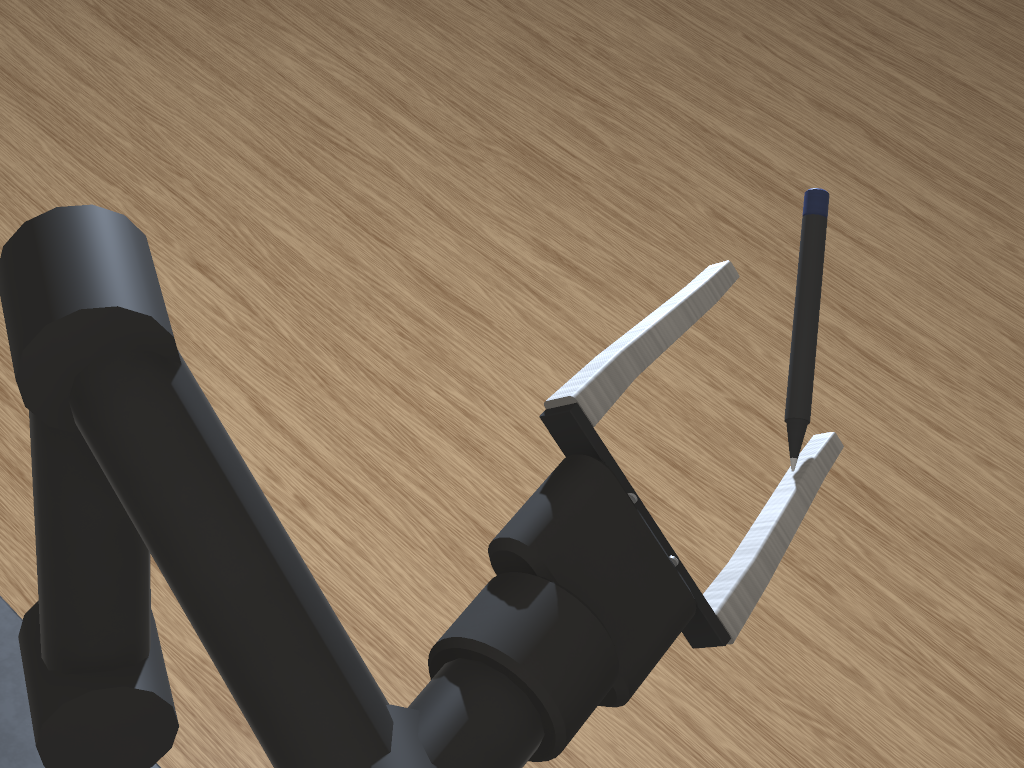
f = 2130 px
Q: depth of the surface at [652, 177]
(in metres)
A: Roughly 3.37 m.
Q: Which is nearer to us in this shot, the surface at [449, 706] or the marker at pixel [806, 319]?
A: The surface at [449, 706].
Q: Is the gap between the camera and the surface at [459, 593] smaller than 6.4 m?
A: Yes.
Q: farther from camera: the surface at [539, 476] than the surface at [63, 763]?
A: Yes.
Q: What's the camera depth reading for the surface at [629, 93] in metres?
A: Roughly 3.56 m.
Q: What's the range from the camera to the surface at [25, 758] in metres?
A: Roughly 1.15 m.
